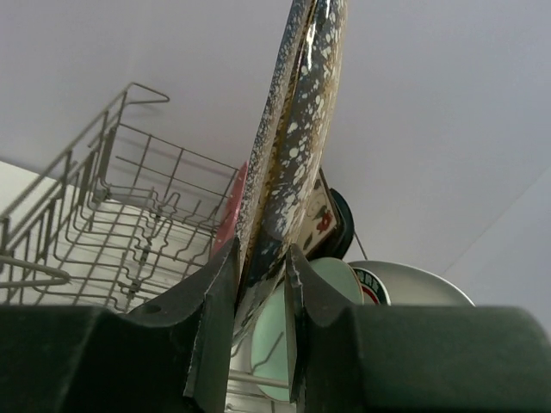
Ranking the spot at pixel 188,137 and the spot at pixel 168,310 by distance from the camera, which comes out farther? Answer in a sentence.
The more distant is the spot at pixel 188,137.
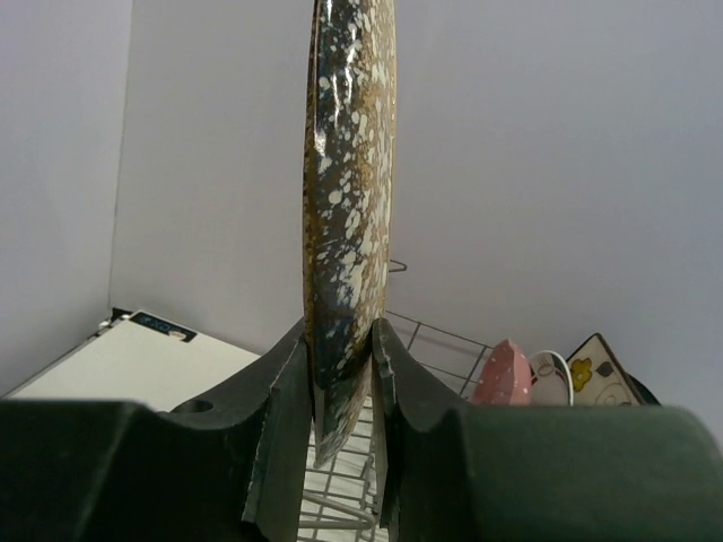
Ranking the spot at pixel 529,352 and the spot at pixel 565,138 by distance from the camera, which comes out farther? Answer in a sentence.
The more distant is the spot at pixel 529,352.
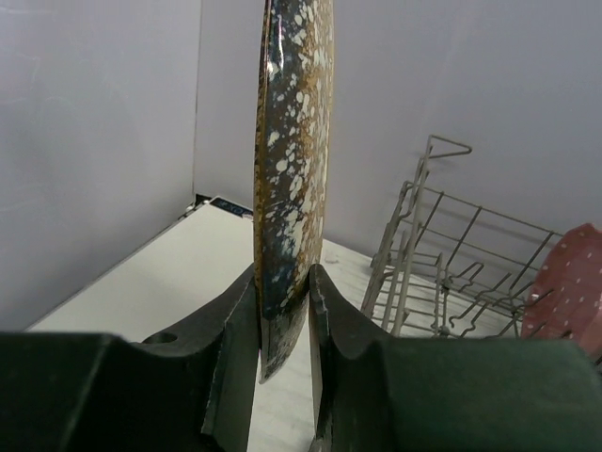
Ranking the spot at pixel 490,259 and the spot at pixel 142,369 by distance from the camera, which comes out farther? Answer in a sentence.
The more distant is the spot at pixel 490,259.
